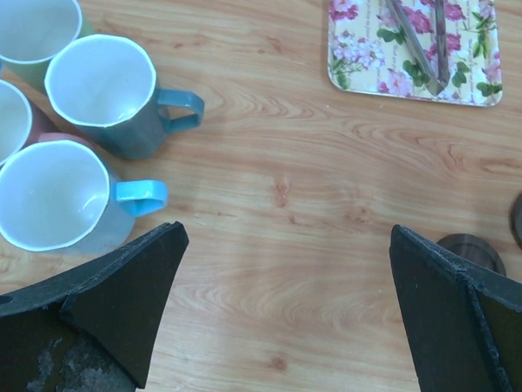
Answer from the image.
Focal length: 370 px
Going straight from the dark coaster at (468,245) to the mug at (106,94) covers 397 millimetres.
A grasp on the mug at (106,94) requires a jaw opening of about 78 millimetres.
Looking through the camera, the mug at (106,94) is about 342 millimetres away.
